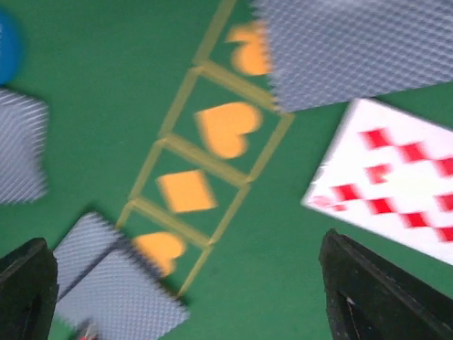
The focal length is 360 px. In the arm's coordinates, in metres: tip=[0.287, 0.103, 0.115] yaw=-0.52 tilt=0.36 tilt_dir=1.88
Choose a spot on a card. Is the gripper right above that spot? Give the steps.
Card: pixel (396, 176)
Going straight down, the gripper lands at: (240, 153)
Gap right in the image ≈ 0.078 m
Gap up in the image ≈ -0.007 m
Image right, in the arm's axes = (cos(yaw), sin(yaw)) = (cos(-0.52), sin(-0.52)) = (0.868, -0.497)
Image up, in the arm's axes = (-sin(yaw), cos(yaw)) = (0.497, 0.868)
Move = gap right × image right + gap up × image up = 0.078 × (0.868, -0.497) + (-0.007) × (0.497, 0.868) = (0.064, -0.045) m
Target = tip + move = (0.287, 0.103) + (0.064, -0.045) = (0.351, 0.058) m
Length of the move = √(0.064² + (-0.045)²) = 0.078 m
Lined up (within 0.02 m)? 0.078 ≥ 0.02, so no
